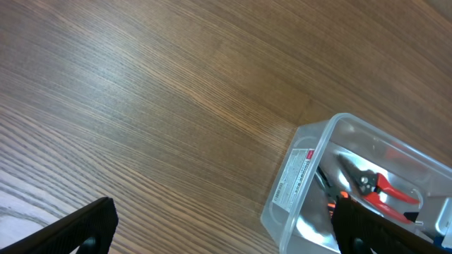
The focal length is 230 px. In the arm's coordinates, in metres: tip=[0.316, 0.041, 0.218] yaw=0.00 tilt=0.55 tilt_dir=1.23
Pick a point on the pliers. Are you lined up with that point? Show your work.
Pliers: at (371, 182)
Where the gripper would land: (191, 160)
Offset right in the picture: about 0.289 m
Offset up in the picture: about -0.037 m
Picture right, in the arm's axes = (cos(yaw), sin(yaw)) = (cos(0.00), sin(0.00)) = (1.000, 0.000)
Picture up, in the arm's axes = (-sin(yaw), cos(yaw)) = (0.000, 1.000)
Move = offset right * picture right + offset up * picture up = 0.289 * (1.000, 0.000) + (-0.037) * (0.000, 1.000) = (0.289, -0.037) m
Target = tip + move = (0.316, 0.041) + (0.289, -0.037) = (0.605, 0.004) m
Distance to move = sqrt(0.289^2 + (-0.037)^2) = 0.291 m
Lined up (within 0.02 m)? 0.291 >= 0.02, so no
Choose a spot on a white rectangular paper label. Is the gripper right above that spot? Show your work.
White rectangular paper label: at (300, 156)
Where the gripper would land: (191, 160)
Offset right in the picture: about 0.138 m
Offset up in the picture: about 0.009 m
Picture right, in the arm's axes = (cos(yaw), sin(yaw)) = (cos(0.00), sin(0.00)) = (1.000, 0.000)
Picture up, in the arm's axes = (-sin(yaw), cos(yaw)) = (0.000, 1.000)
Move = offset right * picture right + offset up * picture up = 0.138 * (1.000, 0.000) + 0.009 * (0.000, 1.000) = (0.138, 0.009) m
Target = tip + move = (0.316, 0.041) + (0.138, 0.009) = (0.454, 0.050) m
Distance to move = sqrt(0.138^2 + 0.009^2) = 0.138 m
Lined up (within 0.02 m)? 0.138 >= 0.02, so no
